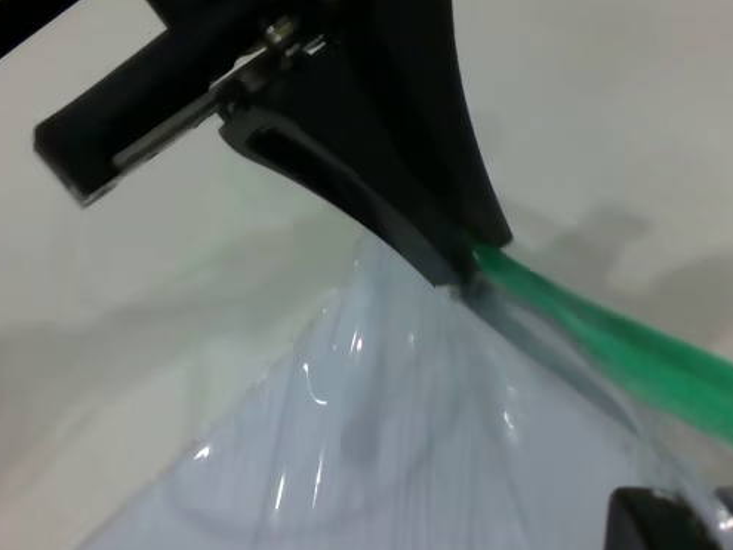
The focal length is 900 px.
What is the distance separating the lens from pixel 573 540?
0.286 metres

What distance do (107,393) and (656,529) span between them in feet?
1.193

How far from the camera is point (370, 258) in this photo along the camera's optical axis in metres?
0.402

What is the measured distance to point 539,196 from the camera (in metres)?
0.399

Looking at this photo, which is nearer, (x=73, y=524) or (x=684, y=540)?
(x=684, y=540)

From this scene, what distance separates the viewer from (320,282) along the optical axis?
0.420m

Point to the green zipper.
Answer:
(637,362)

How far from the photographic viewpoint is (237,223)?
1.568 feet

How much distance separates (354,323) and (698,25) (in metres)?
0.213

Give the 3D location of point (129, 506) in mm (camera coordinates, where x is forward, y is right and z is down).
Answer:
(379, -101, 99)

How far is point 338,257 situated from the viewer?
42.7 centimetres

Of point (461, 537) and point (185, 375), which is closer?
point (461, 537)

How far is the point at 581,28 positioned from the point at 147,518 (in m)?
0.314

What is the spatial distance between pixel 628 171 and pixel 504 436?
13.6 cm

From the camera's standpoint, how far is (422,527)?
0.316 meters

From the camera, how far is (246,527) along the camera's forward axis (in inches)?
13.70

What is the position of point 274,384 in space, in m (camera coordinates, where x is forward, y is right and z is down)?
(0.388, -0.040, 0.048)

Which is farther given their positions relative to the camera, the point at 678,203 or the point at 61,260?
the point at 61,260
